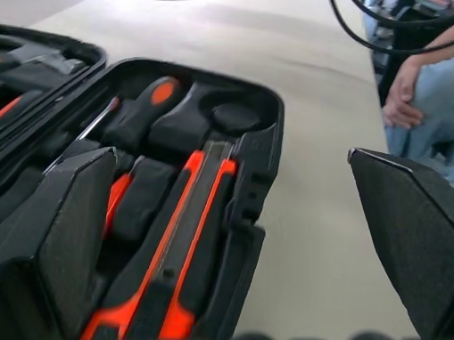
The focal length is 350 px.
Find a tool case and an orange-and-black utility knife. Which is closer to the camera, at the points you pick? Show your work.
Tool case: at (90, 221), depth: about 8.0 cm
Orange-and-black utility knife: at (153, 301), depth: about 14.3 cm
Comparison: 8.0 < 14.3
Closer to the camera: tool case
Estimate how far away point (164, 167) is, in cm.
20.2
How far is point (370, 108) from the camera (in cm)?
31.8
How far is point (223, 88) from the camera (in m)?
0.281
